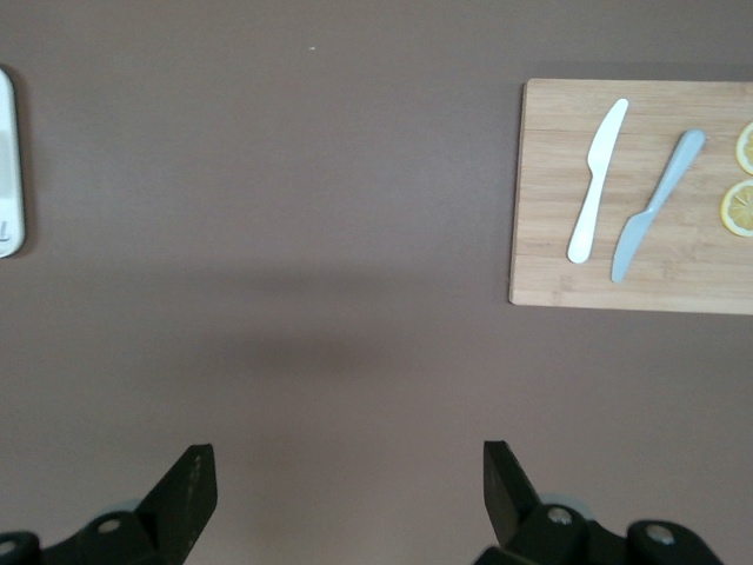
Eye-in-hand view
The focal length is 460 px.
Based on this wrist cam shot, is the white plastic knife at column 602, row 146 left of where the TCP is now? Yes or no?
No
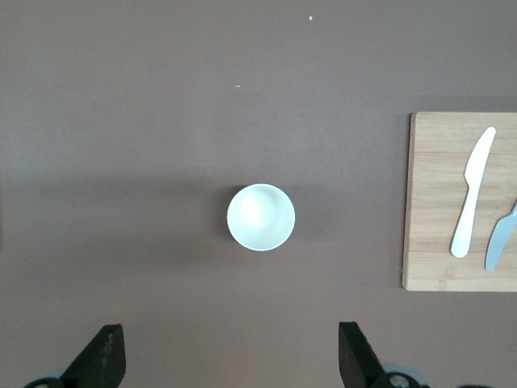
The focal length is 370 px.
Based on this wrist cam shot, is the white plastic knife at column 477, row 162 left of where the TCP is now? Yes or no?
No
